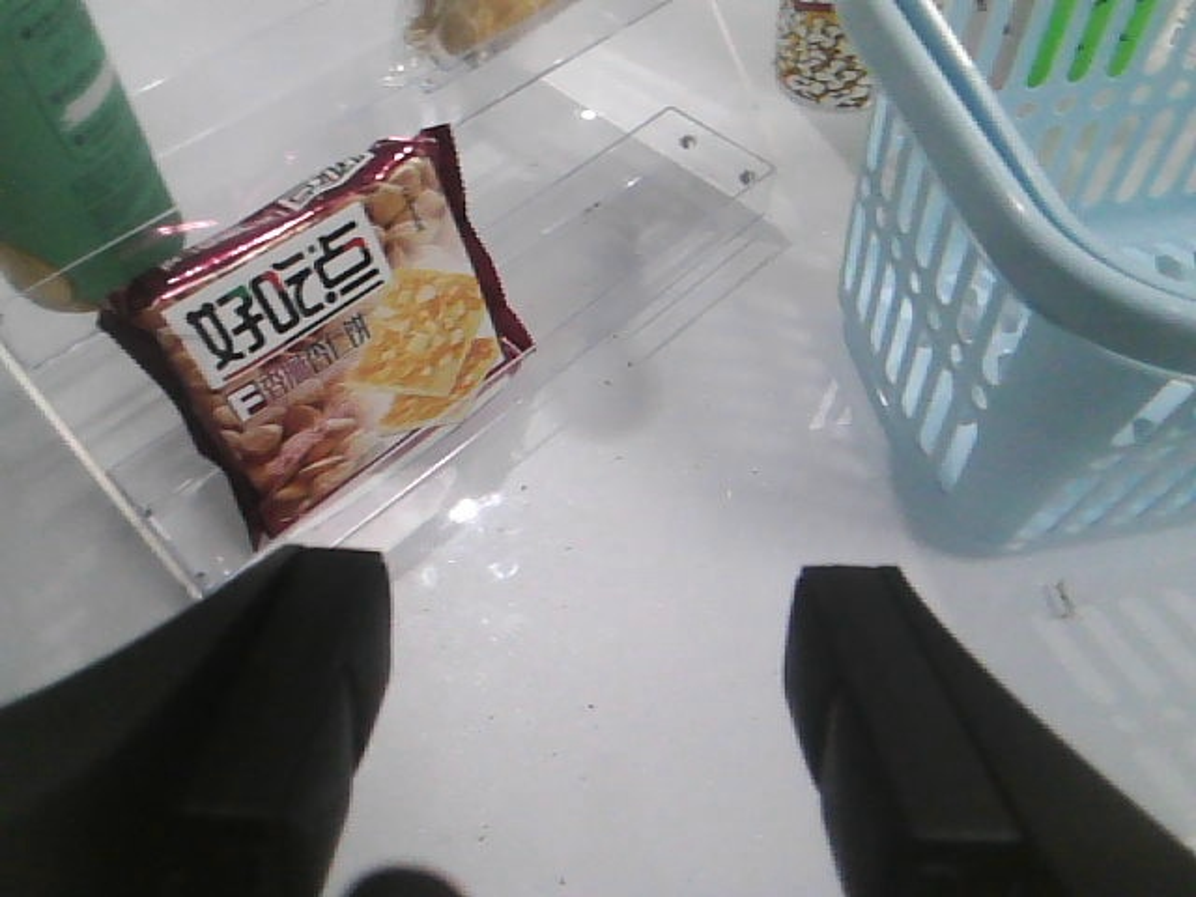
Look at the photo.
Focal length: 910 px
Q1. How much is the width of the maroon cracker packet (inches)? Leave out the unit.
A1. 5.4

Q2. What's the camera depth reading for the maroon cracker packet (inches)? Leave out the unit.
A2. 14.0

